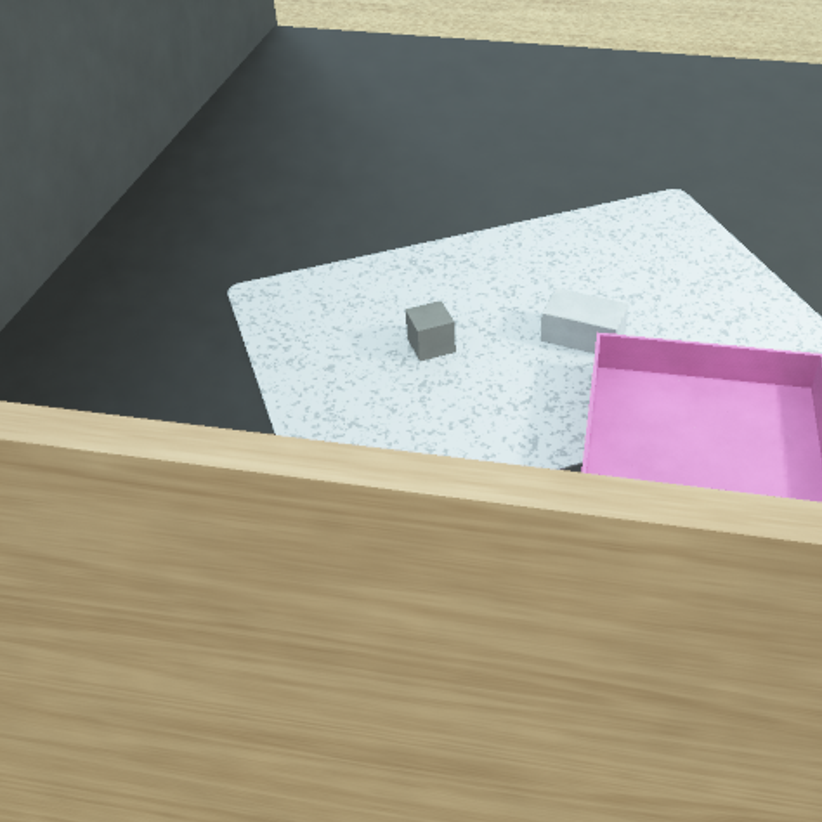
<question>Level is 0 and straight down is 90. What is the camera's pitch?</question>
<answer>43°</answer>
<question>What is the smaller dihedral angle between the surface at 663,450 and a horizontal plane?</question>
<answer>0°</answer>
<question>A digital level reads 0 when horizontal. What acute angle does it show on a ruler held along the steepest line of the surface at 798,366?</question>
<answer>90°</answer>
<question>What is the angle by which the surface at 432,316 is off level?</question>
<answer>1°</answer>
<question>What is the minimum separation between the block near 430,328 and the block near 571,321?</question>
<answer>3 in</answer>
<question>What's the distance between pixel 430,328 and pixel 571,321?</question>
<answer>5 in</answer>
